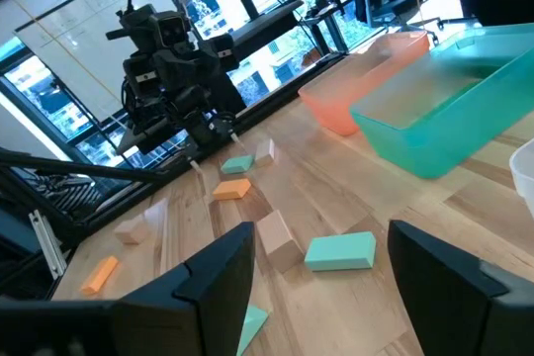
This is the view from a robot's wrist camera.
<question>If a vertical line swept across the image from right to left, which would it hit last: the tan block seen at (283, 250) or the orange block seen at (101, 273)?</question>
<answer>the orange block</answer>
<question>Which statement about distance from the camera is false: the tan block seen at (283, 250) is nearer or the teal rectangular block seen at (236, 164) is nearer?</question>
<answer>the teal rectangular block is nearer</answer>
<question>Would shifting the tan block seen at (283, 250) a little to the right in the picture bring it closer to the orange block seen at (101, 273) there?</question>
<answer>no</answer>
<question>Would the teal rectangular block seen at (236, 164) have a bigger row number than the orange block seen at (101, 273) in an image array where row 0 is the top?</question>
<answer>no</answer>
